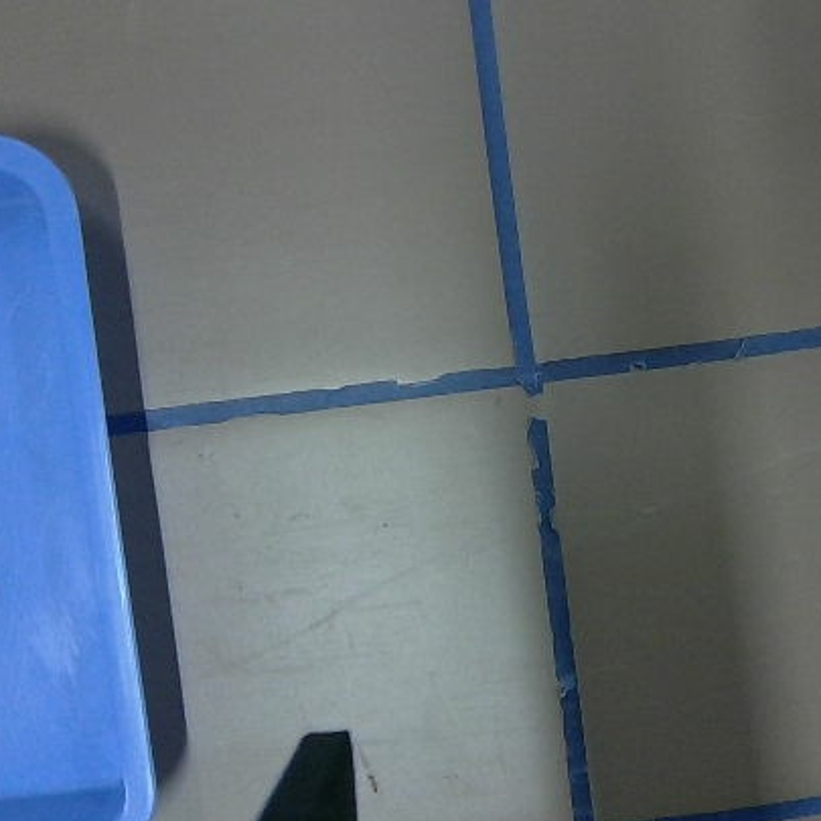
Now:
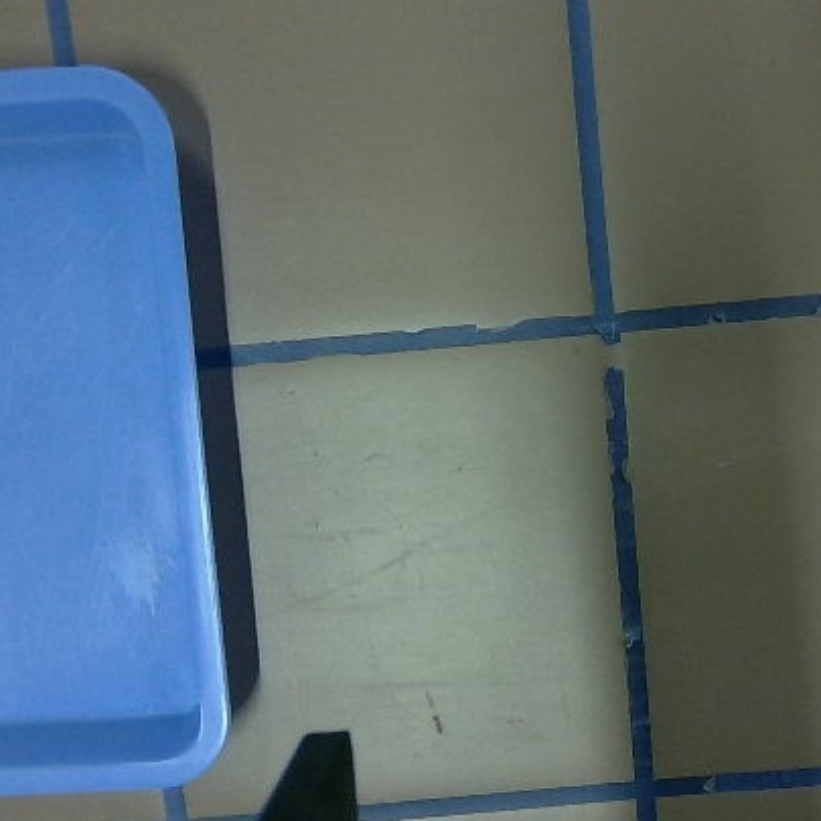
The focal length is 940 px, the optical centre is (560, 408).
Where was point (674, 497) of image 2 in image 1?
[602, 544]
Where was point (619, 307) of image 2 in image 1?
[540, 357]
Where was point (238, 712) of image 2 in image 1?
[165, 782]
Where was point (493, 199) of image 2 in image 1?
[409, 254]
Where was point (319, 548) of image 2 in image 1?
[244, 611]
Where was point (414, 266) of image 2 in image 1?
[331, 323]
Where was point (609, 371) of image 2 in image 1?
[532, 422]
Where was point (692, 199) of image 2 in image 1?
[607, 248]
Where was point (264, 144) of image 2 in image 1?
[173, 206]
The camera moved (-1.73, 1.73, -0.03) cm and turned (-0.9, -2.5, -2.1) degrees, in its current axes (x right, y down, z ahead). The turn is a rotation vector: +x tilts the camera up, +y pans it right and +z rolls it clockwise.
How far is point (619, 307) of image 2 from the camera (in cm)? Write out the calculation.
In image 1: (540, 357)
Lens distortion: small
With the camera's turn undone = (540, 357) rotated by (0.9, 2.5, 2.1) degrees = (583, 342)
Parallax in x = 583 - 619 = -36 px
Pixels from centre = 583 - 560 = 23 px
Depth = (focal length * move right - pixels from centre * move ahead) / parallax = (940 * (-1.73) - 23 * (-0.03)) / (-36) = (-1626.2 - (-0.69)) / (-36) = -1625.51 / (-36) = 45.2 cm
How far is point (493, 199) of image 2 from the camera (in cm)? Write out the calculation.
In image 1: (409, 254)
Lens distortion: small
With the camera's turn undone = (409, 254) rotated by (0.9, 2.5, 2.1) degrees = (456, 235)
Parallax in x = 456 - 493 = -37 px
Pixels from centre = 456 - 560 = -104 px
Depth = (focal length * move right - pixels from centre * move ahead) / parallax = (940 * (-1.73) - (-104) * (-0.03)) / (-37) = (-1626.2 - 3.12) / (-37) = -1629.32 / (-37) = 44.0 cm
